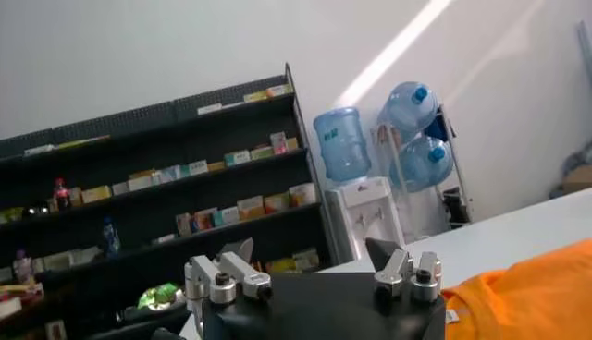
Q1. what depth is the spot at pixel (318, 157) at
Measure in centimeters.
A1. 195.1 centimeters.

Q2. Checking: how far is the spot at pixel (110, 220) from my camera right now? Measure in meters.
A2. 1.668 meters.

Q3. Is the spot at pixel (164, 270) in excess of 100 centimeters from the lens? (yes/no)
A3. Yes.

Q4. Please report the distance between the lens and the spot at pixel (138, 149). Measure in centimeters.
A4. 184.8 centimeters.

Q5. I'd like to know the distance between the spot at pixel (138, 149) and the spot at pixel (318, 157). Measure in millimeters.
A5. 1114 millimeters.

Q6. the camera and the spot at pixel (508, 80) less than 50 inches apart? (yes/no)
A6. No.

